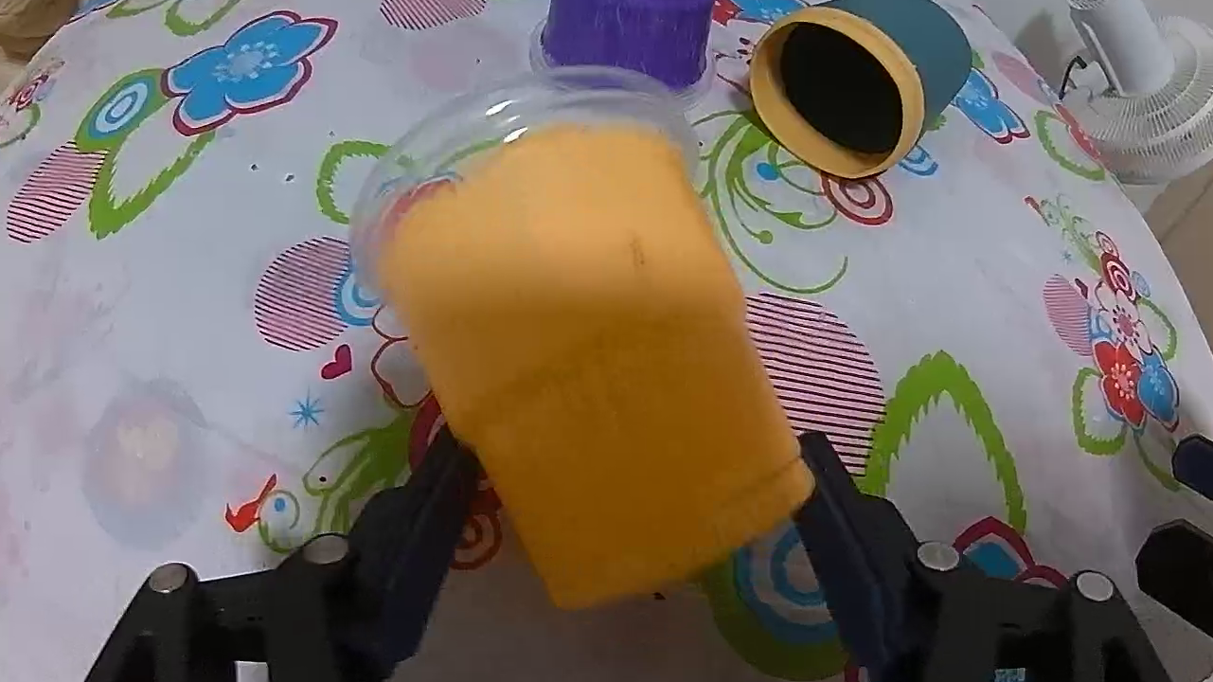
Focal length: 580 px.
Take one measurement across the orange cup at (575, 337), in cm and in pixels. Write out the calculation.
True size: about 5.5 cm
Opposite edges: (444, 415), (724, 250)
Size in the image = sqrt((724 - 444)^2 + (415 - 250)^2) = 325 px
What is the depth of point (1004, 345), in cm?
17.4
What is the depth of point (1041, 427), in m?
0.16
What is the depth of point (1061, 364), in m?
0.17
